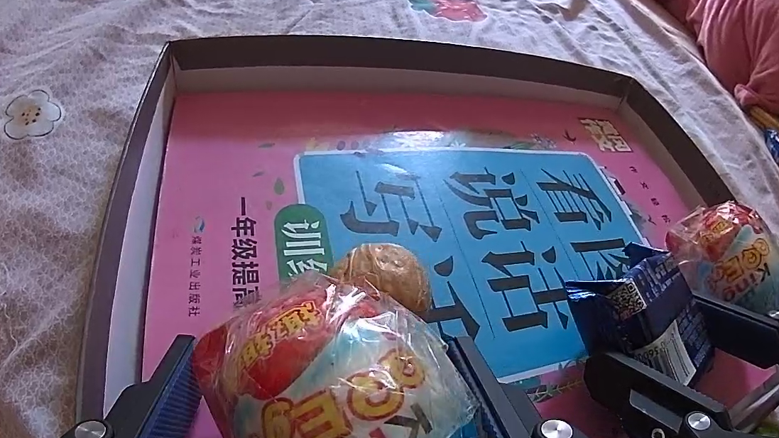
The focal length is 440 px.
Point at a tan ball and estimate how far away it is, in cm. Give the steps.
Location: (392, 269)
Edge pixels: (347, 253), (430, 289)
Span in pixels = sqrt((430 - 347)^2 + (289 - 253)^2) = 90 px
True span ≈ 2.7 cm
Depth = focal length * true span / span in pixels = 440 * 2.7 / 90 = 13.2 cm
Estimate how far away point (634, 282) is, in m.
0.116
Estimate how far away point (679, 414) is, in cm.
8.7
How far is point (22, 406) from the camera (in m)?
0.106
